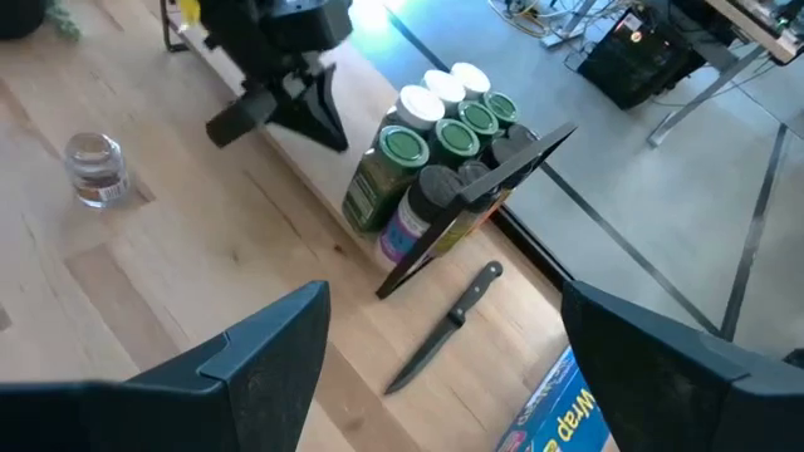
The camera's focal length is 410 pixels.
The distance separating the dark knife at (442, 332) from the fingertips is 12.9 in.
